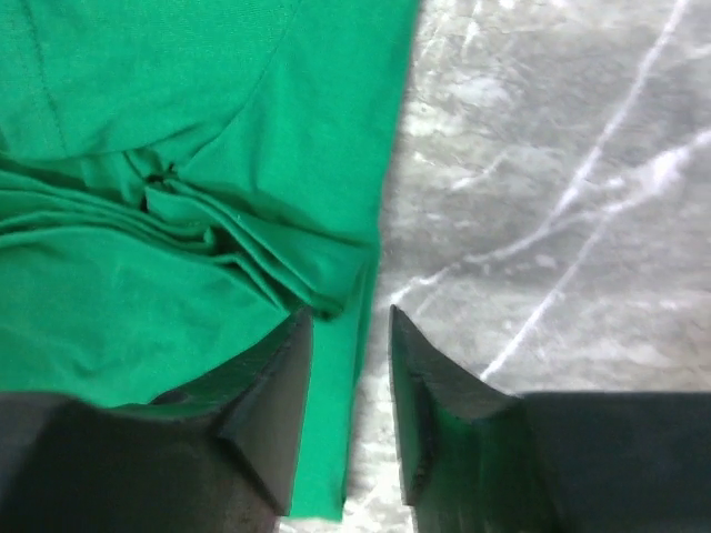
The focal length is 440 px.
Guess how far point (119, 139) is from the lens. (in inches)
Approx. 6.3 inches.
Guess how far point (632, 231) is from the lens. (in inches)
Approx. 7.0 inches.
Guess how far point (584, 287) is from the lens. (in inches)
Approx. 7.4 inches.
Guess how far point (203, 298) is from the lens. (in inches)
Approx. 7.4 inches.
Guess how far point (253, 90) is from the lens. (in inches)
Approx. 6.1 inches.
